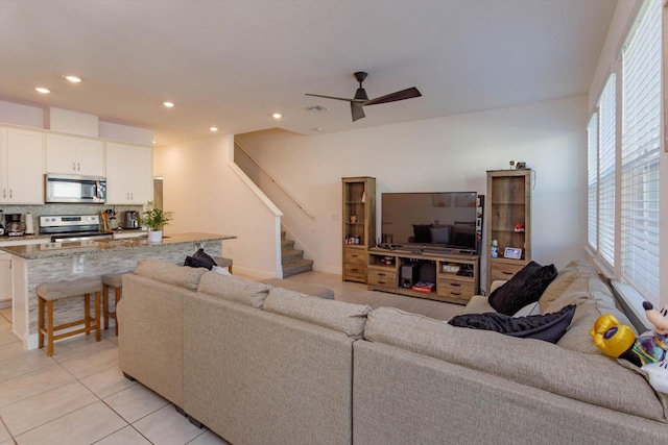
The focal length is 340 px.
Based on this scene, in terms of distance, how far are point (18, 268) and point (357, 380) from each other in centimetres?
364

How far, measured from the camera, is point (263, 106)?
456 cm

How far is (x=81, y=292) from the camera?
10.0 ft

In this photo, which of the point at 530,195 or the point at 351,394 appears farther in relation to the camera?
the point at 530,195

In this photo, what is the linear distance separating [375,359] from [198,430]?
140 cm

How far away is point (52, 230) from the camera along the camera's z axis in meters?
4.82

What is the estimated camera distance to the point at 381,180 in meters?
5.73

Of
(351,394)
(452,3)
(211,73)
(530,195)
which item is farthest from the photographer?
(530,195)

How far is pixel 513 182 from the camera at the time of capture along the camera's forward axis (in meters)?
4.48

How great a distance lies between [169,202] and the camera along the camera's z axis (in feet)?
24.4

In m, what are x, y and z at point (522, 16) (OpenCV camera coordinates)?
(1.35, -1.48, 2.41)

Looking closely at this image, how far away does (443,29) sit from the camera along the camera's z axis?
258cm

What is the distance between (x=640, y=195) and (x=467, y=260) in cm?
260

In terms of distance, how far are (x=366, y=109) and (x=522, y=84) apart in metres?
1.91

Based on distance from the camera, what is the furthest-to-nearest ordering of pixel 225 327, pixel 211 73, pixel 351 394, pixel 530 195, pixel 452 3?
1. pixel 530 195
2. pixel 211 73
3. pixel 452 3
4. pixel 225 327
5. pixel 351 394

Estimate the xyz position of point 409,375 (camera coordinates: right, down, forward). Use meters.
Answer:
(0.27, 0.54, 1.19)

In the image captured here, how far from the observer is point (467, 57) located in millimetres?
3078

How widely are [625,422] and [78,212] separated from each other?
6454mm

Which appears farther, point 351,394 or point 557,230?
point 557,230

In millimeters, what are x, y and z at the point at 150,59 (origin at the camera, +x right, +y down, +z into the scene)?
(-1680, -1494, 3086)

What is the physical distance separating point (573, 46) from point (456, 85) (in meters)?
1.13

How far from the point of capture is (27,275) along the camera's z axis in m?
3.08
